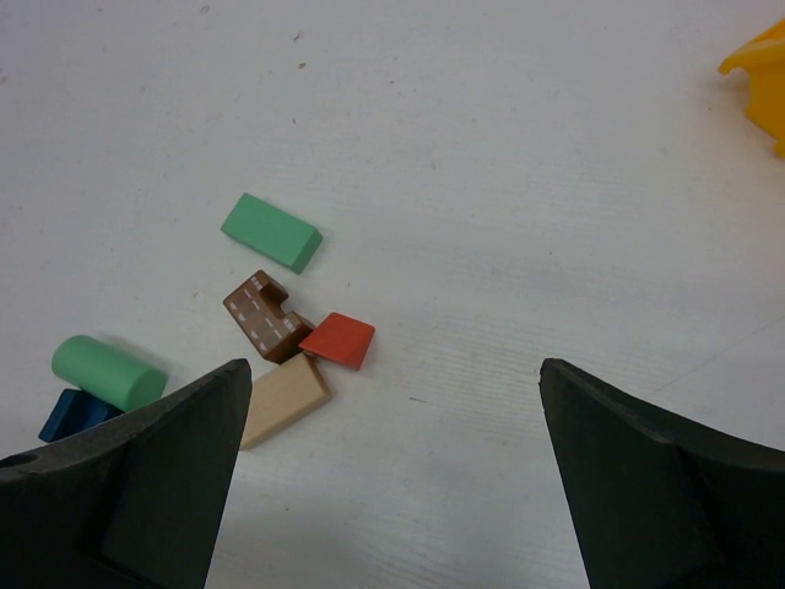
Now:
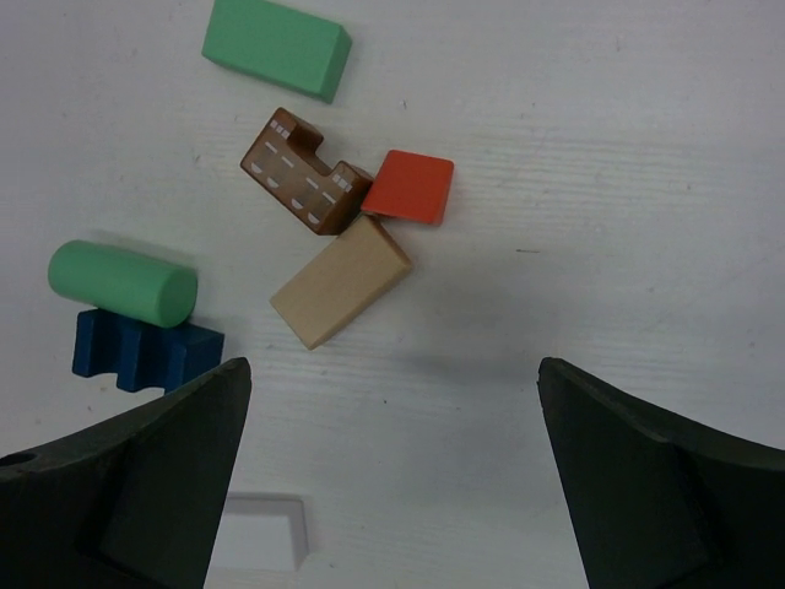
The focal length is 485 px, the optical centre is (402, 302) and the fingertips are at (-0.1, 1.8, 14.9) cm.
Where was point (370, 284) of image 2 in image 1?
[295, 404]
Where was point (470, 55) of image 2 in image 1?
[398, 261]
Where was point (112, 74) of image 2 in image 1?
[156, 230]
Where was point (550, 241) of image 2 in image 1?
[434, 394]
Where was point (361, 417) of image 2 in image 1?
[264, 521]
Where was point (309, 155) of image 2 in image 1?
[273, 304]
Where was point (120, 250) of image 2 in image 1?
[115, 349]
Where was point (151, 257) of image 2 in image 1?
[136, 358]
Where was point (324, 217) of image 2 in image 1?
[271, 347]
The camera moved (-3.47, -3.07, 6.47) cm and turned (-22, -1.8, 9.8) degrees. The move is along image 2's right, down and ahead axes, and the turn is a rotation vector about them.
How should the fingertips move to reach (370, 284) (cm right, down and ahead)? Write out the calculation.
Same point in image 1: (295, 404)
Lens distortion: small
Corrected for the turn = (295, 404) rotated by (22, 1.8, -9.8) degrees = (315, 232)
Disparity in x = 315 − 370 = -55 px
Pixels from centre = 315 − 402 = -87 px
Depth = (focal length × move right − pixels from centre × move ahead) ÷ disparity = (485 × (-3.47) − (-87) × 6.47) ÷ (-55) = (-1682.95 − (-562.89)) ÷ (-55) = -1120.06 ÷ (-55) = 20.4 cm
Right of the camera = (x − centre x) × depth ÷ focal length = (370 − 402) × 20.4 ÷ 485 = -1.3 cm
Down from the camera = (y − centre y) × depth ÷ focal length = (284 − 302) × 20.4 ÷ 485 = -0.8 cm
Offset = (right, down, depth) − fingertips = (-1.3, -0.8, 20.4) − (-0.1, 1.8, 14.9) = (-1.2, -2.6, 5.5) cm
Between the fingers? no
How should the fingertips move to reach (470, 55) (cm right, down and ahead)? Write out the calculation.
Same point in image 1: (398, 261)
Lens distortion: small
Corrected for the turn = (398, 261) rotated by (22, 1.8, -9.8) degrees = (389, 58)
Disparity in x = 389 − 470 = -81 px
Pixels from centre = 389 − 402 = -13 px
Depth = (focal length × move right − pixels from centre × move ahead) ÷ disparity = (485 × (-3.47) − (-13) × 6.47) ÷ (-81) = (-1682.95 − (-84.11)) ÷ (-81) = -1598.84 ÷ (-81) = 19.7 cm
Right of the camera = (x − centre x) × depth ÷ focal length = (470 − 402) × 19.7 ÷ 485 = 2.8 cm
Down from the camera = (y − centre y) × depth ÷ focal length = (55 − 302) × 19.7 ÷ 485 = -10.0 cm
Offset = (right, down, depth) − fingertips = (2.8, -10.0, 19.7) − (-0.1, 1.8, 14.9) = (2.9, -11.8, 4.8) cm
Between the fingers? no
